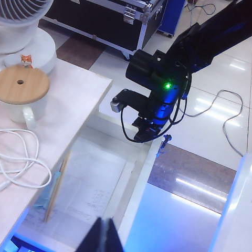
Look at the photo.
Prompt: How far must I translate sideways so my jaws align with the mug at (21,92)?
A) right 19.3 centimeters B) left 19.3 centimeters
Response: B

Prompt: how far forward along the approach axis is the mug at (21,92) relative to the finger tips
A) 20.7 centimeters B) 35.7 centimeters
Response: B

